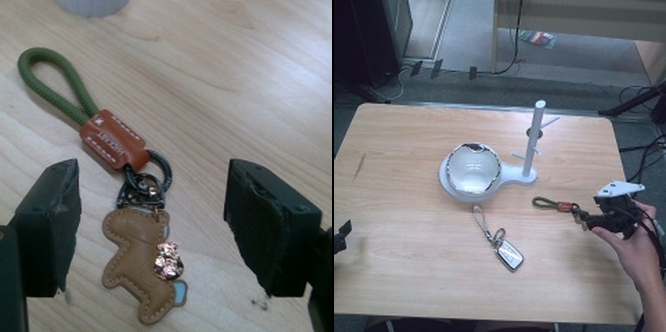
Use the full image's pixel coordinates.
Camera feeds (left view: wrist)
**need distance the keychain at (130, 208) to the spot at (260, 134)
(Unit: cm) No need to be exact.**
My estimate is 10 cm.

**what's the real distance the spot at (241, 31) to the spot at (83, 184)
(Unit: cm) No need to be exact.**
The distance is about 17 cm.

**Range to the keychain at (130, 208)? (Unit: cm) No need to be exact.**
About 16 cm from the camera.

